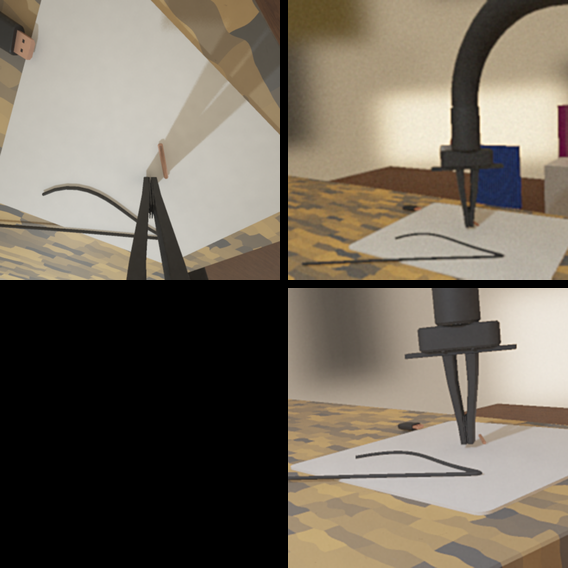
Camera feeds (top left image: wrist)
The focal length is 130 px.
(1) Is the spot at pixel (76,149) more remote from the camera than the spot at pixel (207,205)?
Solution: no
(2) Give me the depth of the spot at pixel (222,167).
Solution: It's 144 mm away.
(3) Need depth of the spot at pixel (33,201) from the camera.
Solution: Roughly 181 mm.
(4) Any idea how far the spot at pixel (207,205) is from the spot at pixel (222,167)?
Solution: The distance is about 65 mm.
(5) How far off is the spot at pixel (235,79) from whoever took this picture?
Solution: It's 104 mm away.
